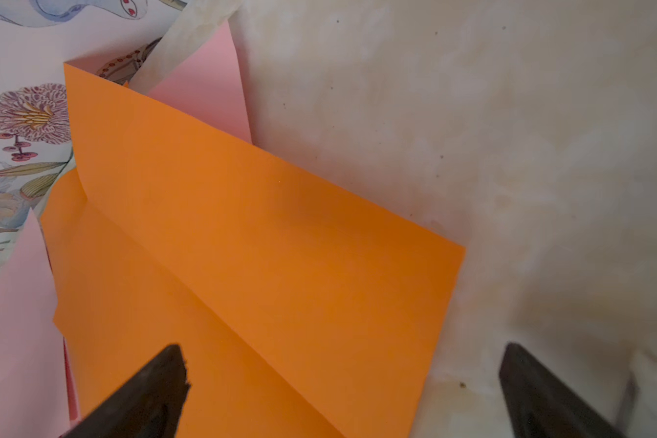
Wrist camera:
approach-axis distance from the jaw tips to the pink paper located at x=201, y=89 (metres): 0.14
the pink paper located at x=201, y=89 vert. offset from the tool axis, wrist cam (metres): up 0.05
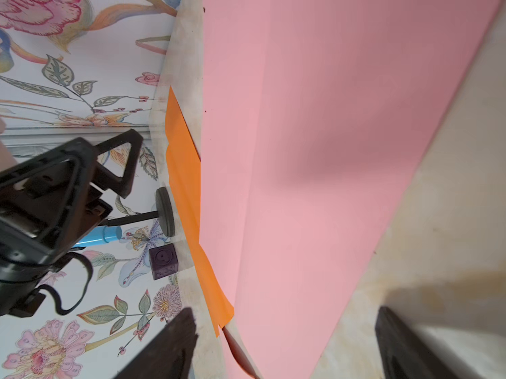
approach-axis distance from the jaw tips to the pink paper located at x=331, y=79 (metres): 0.05
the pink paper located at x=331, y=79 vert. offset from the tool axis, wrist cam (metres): up 0.09
